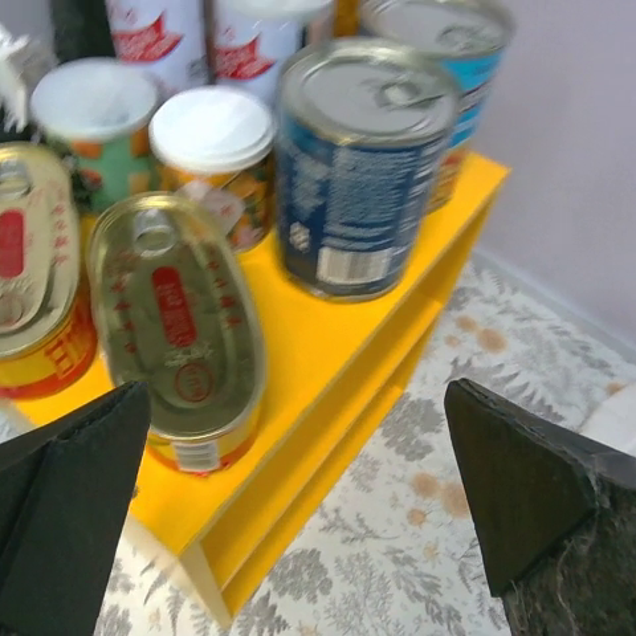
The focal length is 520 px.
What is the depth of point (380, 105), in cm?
23.2
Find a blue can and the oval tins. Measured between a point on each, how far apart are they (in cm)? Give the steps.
Blue can: pixel (357, 167), depth ~ 22.6 cm
Oval tins: pixel (175, 317), depth ~ 23.8 cm
Gap in the image plane ~ 10.5 cm
Depth gap = 23.8 - 22.6 = 1.2 cm
Straight-line distance = sqrt(gap in the image plane**2 + depth gap**2) = sqrt(10.5**2 + 1.2**2) = 10.6 cm
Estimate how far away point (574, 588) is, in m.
0.08
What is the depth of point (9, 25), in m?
0.66
